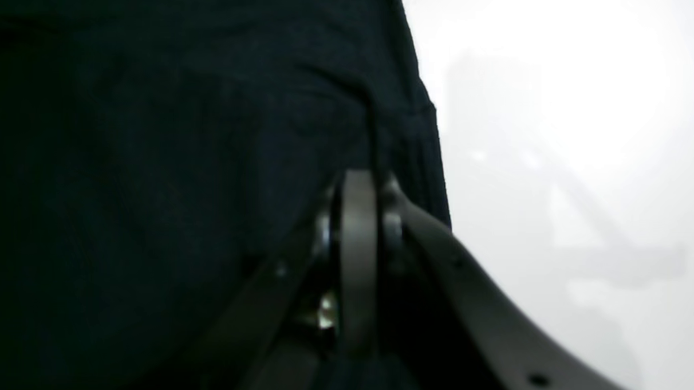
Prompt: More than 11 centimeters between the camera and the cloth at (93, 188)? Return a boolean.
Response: true

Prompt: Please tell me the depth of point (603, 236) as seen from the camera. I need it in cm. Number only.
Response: 18.8

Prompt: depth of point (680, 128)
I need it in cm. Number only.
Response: 18.9

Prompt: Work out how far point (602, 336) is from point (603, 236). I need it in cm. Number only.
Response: 4.4

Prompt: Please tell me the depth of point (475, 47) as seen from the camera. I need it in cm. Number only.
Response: 19.8

